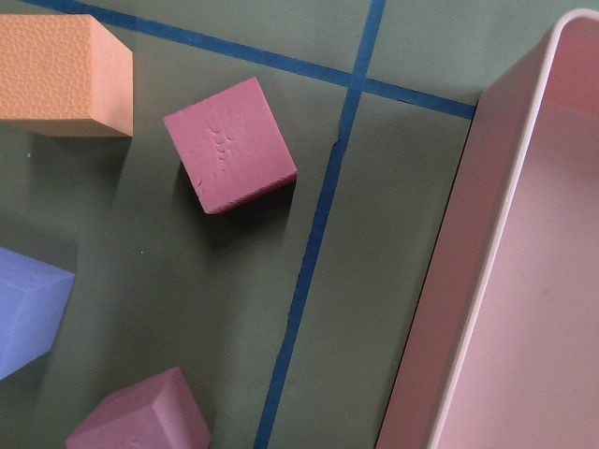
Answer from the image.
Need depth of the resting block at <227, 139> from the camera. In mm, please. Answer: The resting block at <227, 139> sits about 242 millimeters away.
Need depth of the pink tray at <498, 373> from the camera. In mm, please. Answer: The pink tray at <498, 373> sits about 308 millimeters away.
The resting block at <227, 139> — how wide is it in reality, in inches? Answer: About 2.2 inches.
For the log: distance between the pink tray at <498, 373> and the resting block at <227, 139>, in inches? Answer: It comes to 9.7 inches.
